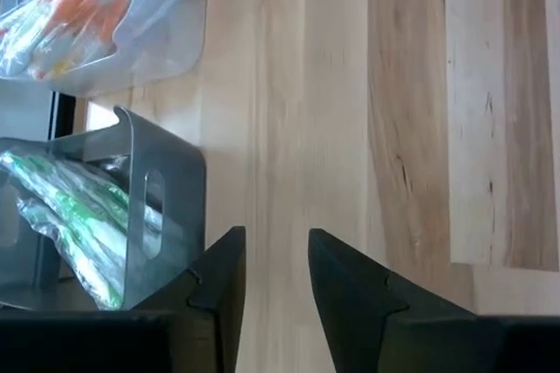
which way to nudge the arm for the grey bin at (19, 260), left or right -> left
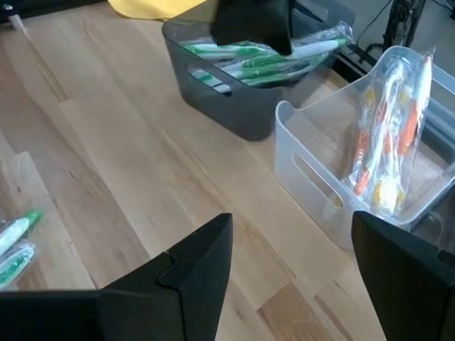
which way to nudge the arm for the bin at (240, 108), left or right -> left
